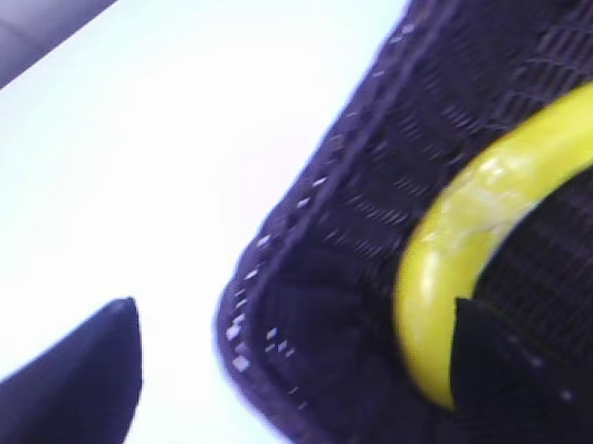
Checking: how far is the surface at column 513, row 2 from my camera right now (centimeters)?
~24.4 cm

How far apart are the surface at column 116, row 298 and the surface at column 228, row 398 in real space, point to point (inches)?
~3.9 in

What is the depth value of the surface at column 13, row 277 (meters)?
~0.383 m

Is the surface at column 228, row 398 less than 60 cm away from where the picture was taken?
Yes

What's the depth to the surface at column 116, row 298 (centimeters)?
~35.8 cm

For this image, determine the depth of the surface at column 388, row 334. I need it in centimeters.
~26.9 cm

